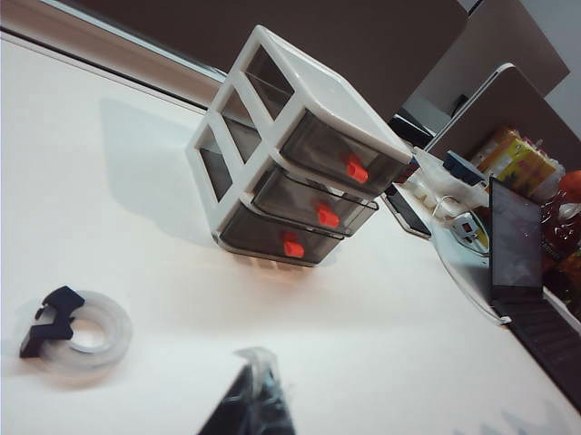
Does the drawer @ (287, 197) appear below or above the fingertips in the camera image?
above
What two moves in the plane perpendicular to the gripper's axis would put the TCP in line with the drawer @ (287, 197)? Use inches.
left by 0.1, down by 3.0
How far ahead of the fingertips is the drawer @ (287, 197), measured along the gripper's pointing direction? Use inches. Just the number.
10.1
